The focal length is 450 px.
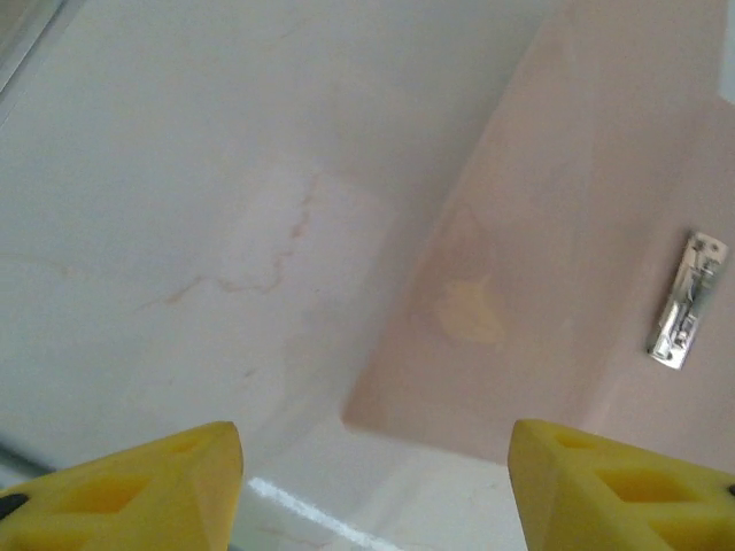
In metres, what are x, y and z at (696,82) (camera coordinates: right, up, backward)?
(0.246, 0.144, -0.334)

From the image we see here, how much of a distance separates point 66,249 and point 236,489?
0.867ft

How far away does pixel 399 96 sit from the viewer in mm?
315

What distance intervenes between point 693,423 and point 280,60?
37.9 centimetres

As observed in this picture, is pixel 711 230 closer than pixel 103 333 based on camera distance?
No

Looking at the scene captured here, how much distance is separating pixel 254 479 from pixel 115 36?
0.31m

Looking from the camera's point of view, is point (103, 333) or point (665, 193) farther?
point (665, 193)

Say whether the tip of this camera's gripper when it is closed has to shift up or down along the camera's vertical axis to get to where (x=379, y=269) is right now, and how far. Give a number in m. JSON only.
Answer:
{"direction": "up", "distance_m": 0.039}

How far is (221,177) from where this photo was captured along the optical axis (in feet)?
0.98

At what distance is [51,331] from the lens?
0.28 metres

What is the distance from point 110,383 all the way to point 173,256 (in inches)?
3.49

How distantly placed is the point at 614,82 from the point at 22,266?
427 millimetres

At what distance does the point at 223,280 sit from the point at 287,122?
11.5cm

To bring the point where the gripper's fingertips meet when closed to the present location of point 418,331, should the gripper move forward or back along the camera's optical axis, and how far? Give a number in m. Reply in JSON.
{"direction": "forward", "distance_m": 0.206}

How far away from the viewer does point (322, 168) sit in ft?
1.00

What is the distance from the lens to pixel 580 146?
0.32m

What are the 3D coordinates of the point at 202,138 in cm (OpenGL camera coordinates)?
(-11.1, 9.2, -30.1)

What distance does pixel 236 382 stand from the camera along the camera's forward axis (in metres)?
0.29

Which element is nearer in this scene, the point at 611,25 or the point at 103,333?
the point at 103,333

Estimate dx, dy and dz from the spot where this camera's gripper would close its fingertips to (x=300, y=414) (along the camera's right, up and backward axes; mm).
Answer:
(-45, -55, -195)

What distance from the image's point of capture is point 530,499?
8.4 cm

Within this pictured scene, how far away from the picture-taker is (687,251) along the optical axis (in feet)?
1.05

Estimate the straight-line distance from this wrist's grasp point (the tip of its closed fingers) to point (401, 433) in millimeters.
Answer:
211

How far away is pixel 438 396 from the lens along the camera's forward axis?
0.972ft

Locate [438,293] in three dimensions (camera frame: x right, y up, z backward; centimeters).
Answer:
(4.7, -1.2, -30.3)
